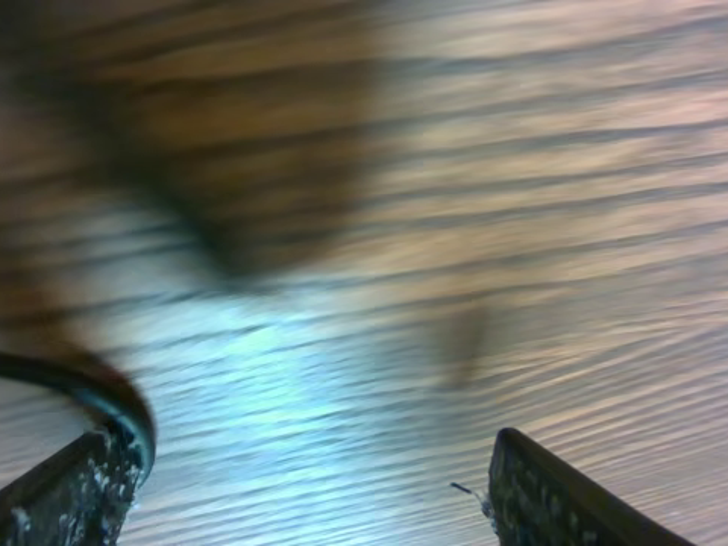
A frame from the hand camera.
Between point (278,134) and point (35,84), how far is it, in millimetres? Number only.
34
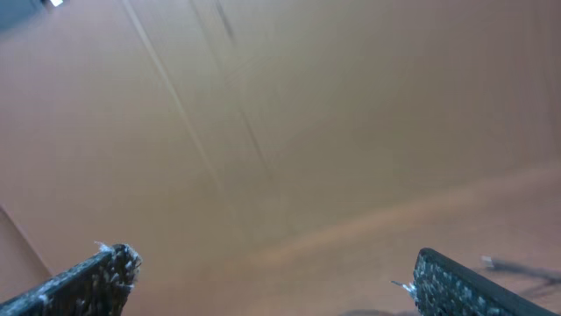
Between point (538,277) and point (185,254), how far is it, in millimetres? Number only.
770
